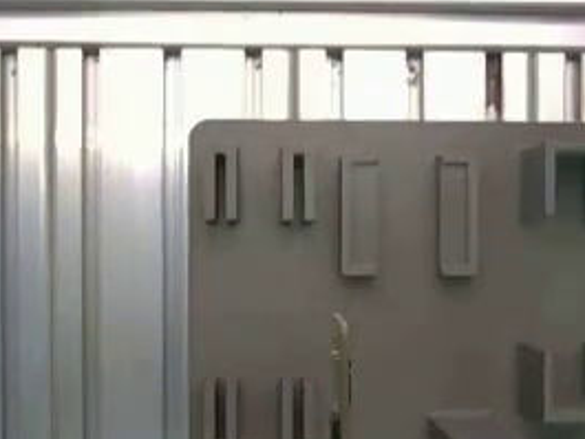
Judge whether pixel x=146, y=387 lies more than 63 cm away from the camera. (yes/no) no
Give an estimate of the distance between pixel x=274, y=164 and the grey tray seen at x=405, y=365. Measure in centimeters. 11.6 cm
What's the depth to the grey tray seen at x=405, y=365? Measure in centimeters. 42.4 cm
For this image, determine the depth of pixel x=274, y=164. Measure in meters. 0.425 m
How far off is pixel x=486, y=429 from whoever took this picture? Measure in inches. 15.4 in
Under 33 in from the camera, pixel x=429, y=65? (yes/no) yes
